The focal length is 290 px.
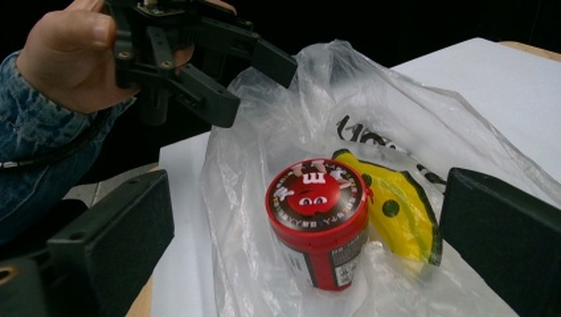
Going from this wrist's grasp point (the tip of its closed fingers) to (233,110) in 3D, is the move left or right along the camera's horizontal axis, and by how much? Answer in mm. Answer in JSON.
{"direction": "left", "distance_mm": 34}

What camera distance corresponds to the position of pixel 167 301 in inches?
9.08

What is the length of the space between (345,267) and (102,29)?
0.215 m

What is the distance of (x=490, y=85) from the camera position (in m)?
0.342

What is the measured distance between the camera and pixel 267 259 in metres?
0.232

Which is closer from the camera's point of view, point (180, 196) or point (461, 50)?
point (180, 196)

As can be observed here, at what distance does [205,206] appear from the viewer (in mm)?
291

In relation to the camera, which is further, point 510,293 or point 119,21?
point 119,21

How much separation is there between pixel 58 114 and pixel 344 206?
24.0cm

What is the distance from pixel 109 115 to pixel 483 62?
45.6 cm

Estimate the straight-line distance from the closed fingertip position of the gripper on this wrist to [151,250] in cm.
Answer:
5.9

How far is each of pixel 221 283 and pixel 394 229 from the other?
140 mm

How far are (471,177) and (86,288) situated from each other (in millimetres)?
95

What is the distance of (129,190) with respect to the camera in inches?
2.90

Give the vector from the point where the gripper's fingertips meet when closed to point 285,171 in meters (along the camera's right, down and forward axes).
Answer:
(-0.005, 0.002, 0.091)

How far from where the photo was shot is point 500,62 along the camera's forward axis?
37.1cm

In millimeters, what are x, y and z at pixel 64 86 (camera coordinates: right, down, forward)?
(-168, -56, 222)

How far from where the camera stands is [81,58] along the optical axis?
0.206 metres

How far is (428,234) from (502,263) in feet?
0.397

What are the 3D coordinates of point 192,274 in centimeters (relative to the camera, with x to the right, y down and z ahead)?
(-7.4, 9.9, 24.4)

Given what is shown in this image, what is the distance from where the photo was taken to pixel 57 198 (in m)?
0.296

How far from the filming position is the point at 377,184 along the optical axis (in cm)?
21.7

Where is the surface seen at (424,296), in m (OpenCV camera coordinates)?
(0.091, 0.088, 0.181)

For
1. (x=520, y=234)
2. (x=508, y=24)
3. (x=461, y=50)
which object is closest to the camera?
(x=520, y=234)

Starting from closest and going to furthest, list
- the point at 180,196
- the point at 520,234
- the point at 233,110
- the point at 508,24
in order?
the point at 520,234
the point at 233,110
the point at 180,196
the point at 508,24

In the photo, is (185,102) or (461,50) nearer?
(185,102)

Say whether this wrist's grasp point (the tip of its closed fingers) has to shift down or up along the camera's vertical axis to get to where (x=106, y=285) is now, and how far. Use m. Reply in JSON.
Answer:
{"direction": "down", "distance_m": 0.019}
